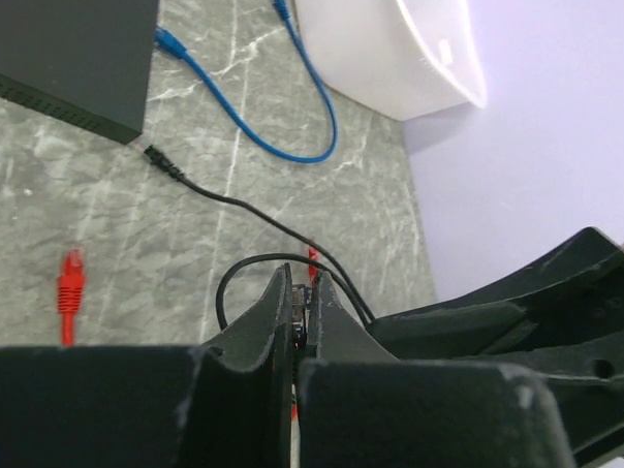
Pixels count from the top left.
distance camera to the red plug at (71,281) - 9.5 inches
